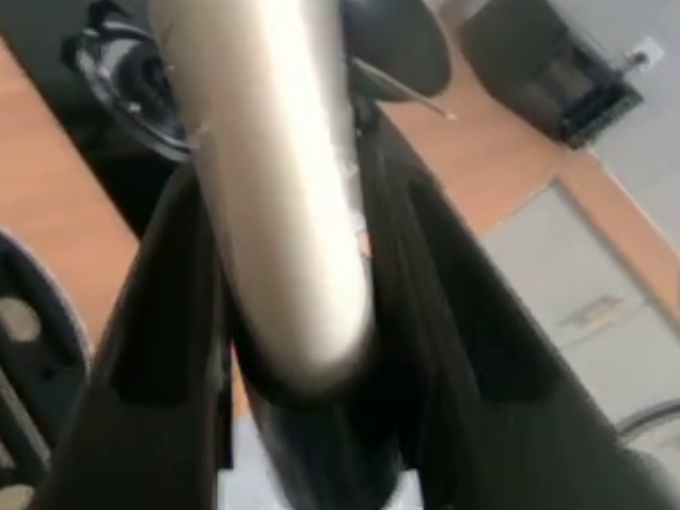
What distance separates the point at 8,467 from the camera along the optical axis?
8.69 inches

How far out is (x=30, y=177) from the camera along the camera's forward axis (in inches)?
23.17

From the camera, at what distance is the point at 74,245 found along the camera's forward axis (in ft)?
1.922

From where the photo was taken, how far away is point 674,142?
5.797 feet

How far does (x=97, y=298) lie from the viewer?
56.7cm

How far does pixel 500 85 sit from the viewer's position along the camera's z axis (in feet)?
5.277

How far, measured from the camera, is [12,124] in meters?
0.607

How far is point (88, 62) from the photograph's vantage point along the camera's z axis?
0.722 meters
